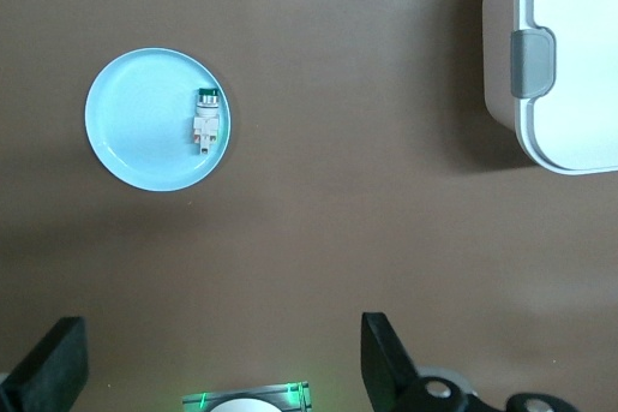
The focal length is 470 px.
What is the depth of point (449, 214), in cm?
63.4
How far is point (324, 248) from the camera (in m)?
0.649
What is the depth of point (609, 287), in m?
0.658
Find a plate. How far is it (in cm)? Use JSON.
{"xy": [141, 99], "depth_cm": 59.7}
